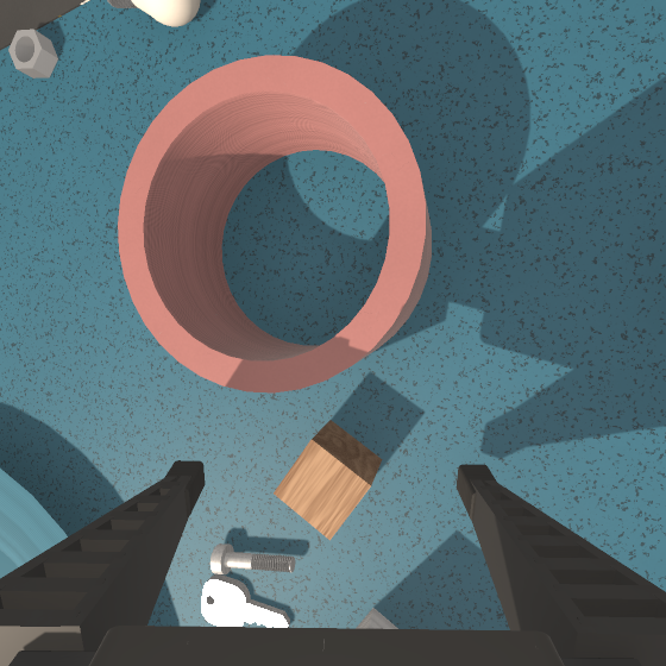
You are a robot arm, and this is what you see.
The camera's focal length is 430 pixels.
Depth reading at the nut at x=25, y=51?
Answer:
Approximately 193 mm.
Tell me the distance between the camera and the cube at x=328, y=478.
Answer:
Approximately 147 mm.
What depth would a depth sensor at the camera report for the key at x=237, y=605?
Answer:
Approximately 184 mm.
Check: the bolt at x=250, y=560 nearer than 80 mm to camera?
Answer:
No.
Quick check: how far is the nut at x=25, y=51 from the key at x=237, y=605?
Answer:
Approximately 261 mm.
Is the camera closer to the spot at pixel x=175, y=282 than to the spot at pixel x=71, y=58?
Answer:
Yes.
